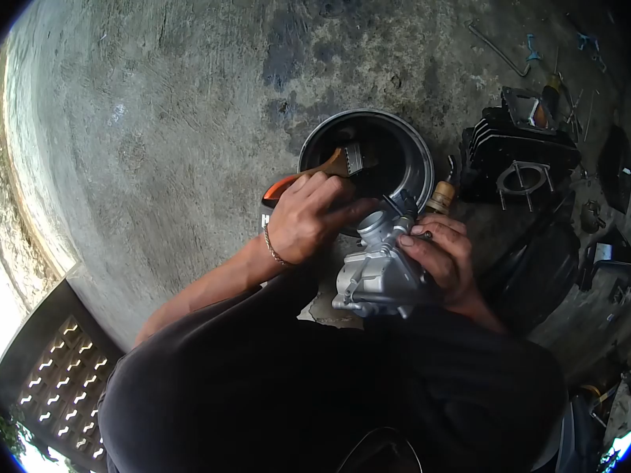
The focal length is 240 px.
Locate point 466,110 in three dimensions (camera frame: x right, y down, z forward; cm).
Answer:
(24.5, -20.7, 30.1)

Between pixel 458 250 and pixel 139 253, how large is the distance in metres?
0.77

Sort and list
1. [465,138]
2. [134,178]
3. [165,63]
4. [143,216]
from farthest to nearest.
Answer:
[143,216] > [134,178] > [165,63] > [465,138]

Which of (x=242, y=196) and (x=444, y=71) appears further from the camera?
(x=242, y=196)

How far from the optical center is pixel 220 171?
431 mm

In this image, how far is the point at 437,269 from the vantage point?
17.5 cm

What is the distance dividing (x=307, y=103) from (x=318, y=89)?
0.03 metres

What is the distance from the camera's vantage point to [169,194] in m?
0.47

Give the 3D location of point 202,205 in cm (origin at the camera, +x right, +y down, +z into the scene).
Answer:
(-24.1, -6.7, 47.6)

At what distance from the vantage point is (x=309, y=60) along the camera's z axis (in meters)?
0.31

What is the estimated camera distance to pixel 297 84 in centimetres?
33.3

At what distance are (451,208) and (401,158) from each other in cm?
13.7

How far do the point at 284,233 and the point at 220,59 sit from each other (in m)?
0.34

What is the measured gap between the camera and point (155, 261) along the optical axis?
1.966 ft

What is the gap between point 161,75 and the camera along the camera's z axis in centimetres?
33.1

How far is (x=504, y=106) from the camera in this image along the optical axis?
20.1cm

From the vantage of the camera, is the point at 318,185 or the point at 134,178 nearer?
the point at 318,185

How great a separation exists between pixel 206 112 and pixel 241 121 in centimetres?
7.6

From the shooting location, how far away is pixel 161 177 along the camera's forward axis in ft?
1.49

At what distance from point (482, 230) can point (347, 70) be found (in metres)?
0.39

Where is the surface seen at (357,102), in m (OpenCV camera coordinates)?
(0.066, -0.210, 0.334)

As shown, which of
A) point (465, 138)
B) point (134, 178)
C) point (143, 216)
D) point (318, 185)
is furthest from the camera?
point (143, 216)

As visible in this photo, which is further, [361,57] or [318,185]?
[361,57]
